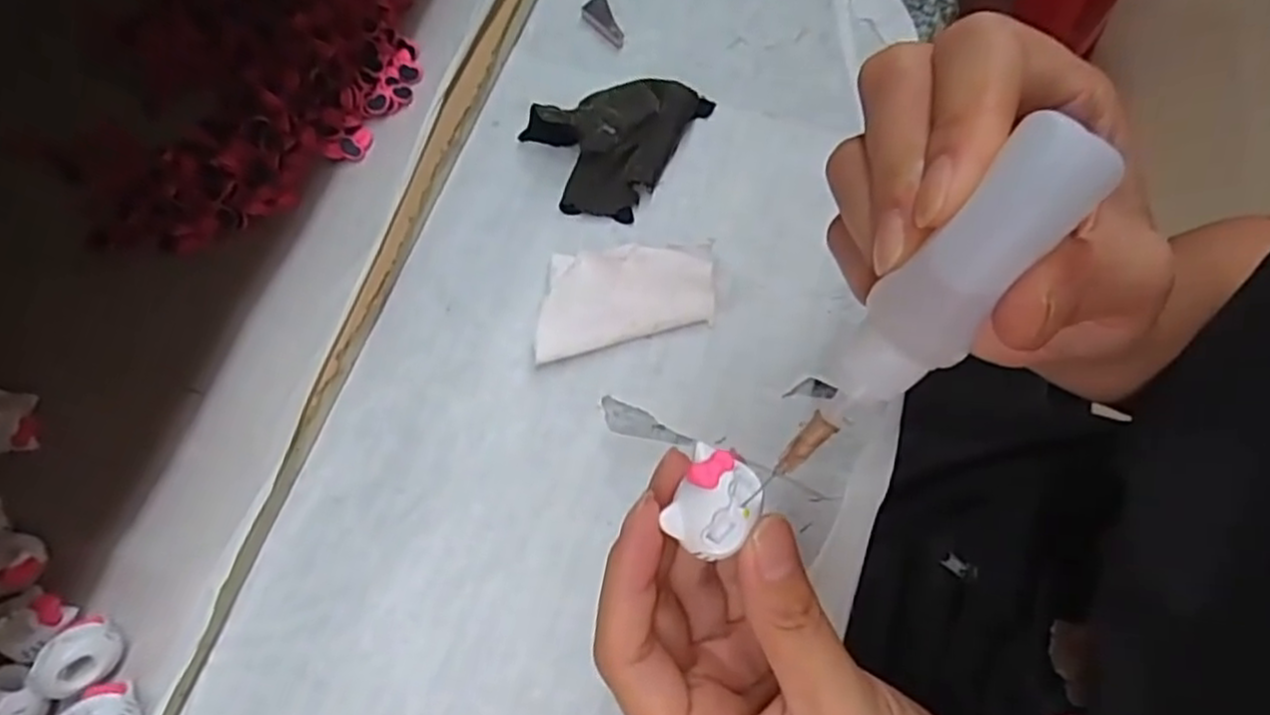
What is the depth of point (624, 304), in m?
0.318
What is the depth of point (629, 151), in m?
0.338
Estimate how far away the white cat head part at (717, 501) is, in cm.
17.9
